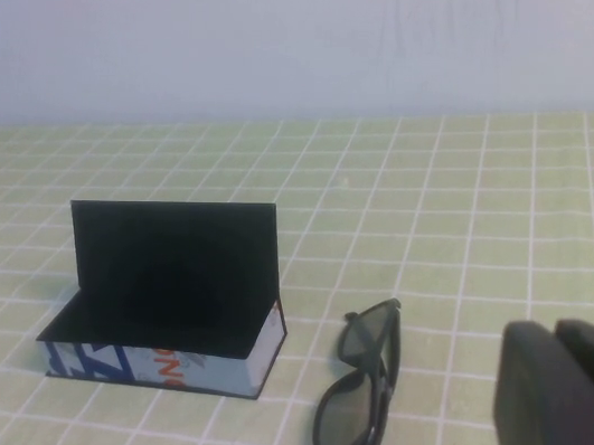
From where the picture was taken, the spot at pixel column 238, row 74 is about 862 mm away.
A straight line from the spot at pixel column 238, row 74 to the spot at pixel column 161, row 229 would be 413 mm long.
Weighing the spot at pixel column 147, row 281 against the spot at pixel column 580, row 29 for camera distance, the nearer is the spot at pixel column 147, row 281.
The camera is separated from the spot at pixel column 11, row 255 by 706 mm.
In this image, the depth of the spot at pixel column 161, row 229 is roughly 498 mm.
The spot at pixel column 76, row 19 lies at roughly 893 mm from the camera.
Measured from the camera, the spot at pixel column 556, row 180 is 642 mm away.
